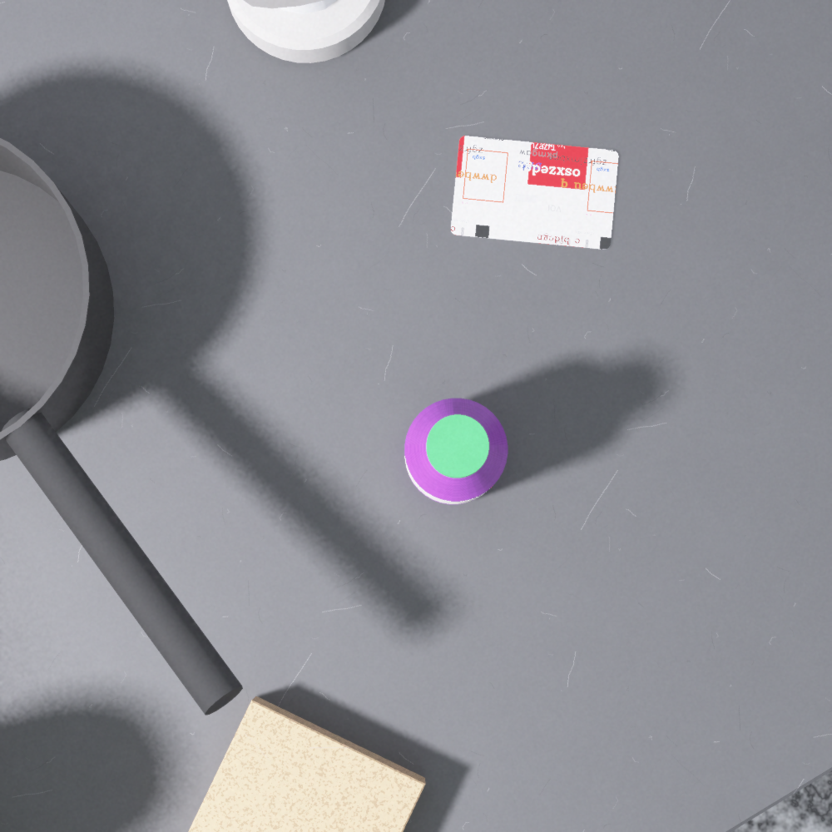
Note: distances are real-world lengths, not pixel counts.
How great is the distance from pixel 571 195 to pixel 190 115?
0.21 meters

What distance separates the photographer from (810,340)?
1037mm

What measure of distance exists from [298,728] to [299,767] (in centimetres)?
2.0

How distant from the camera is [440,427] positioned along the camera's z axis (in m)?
0.93

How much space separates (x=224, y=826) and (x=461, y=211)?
346 mm

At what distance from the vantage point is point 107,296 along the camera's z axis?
3.326 feet

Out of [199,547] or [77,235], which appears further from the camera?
[199,547]

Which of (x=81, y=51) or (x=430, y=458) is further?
(x=81, y=51)

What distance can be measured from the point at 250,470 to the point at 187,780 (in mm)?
167

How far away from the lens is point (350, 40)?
1025 mm

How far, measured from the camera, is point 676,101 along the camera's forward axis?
1046 mm

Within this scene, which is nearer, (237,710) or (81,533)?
(81,533)

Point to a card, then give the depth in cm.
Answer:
(534,192), 104.1 cm

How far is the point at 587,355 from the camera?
103.6 cm

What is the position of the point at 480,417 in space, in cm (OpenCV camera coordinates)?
(3.2, 0.1, 95.1)

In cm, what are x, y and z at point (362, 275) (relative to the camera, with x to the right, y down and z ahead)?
(-2.9, -7.5, 103.9)

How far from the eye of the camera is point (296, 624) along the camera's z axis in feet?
3.37

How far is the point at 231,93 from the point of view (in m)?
1.05
